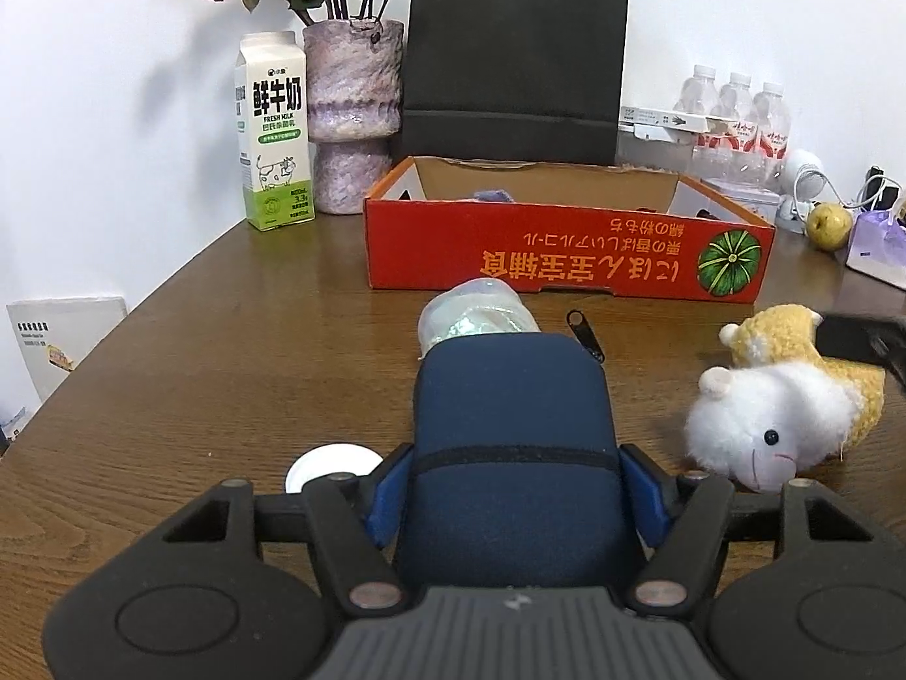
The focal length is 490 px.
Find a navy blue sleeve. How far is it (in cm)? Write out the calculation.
Pixel: (511, 421)
Edges: (408, 463), (619, 459)
Apparent span = √((619 - 408)² + (463 - 459)²) = 211 px
Real span ≈ 6.0 cm
Depth = focal length × real span / apparent span = 490 × 6.0 / 211 = 13.9 cm
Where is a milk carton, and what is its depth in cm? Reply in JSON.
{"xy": [273, 132], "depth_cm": 46.5}
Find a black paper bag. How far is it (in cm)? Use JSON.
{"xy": [514, 67], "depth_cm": 50.7}
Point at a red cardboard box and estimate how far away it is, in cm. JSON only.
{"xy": [569, 250], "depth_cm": 36.2}
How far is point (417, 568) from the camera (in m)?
0.11
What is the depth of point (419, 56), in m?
0.49
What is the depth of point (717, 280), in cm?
38.2
